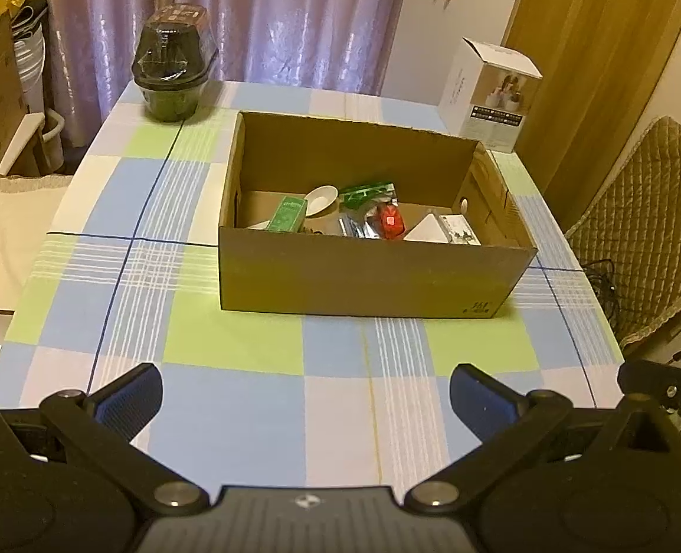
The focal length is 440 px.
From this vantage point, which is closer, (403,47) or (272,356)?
(272,356)

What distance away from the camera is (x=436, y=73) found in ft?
3.805

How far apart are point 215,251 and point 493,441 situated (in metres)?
0.497

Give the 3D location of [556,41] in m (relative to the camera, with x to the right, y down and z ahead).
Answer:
(0.489, -0.513, 0.793)

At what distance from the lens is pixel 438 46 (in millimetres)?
1133

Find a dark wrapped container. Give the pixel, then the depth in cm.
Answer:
[174,62], 59.3 cm

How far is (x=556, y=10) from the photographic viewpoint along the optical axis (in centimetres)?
73.5

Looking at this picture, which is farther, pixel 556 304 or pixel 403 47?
pixel 403 47

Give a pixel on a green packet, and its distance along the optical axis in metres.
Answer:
[287,214], 0.518 metres

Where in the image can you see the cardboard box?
(363, 268)

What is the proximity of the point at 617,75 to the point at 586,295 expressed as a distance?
66.1 cm

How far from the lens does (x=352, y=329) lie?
0.502 m

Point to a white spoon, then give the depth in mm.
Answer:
(323, 198), 606 mm

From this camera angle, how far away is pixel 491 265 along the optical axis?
18.13 inches

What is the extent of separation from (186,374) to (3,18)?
1318 mm

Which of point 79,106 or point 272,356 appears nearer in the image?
point 272,356

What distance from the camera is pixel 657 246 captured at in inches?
34.10

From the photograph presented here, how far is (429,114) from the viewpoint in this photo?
873 mm

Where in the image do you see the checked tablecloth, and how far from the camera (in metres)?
(233, 345), 0.455 metres

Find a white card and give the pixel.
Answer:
(460,230)

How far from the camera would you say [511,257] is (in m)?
0.455

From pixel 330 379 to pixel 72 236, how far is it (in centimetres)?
37.5

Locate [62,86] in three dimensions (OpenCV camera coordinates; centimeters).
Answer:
(-110.4, -76.4, 139.9)
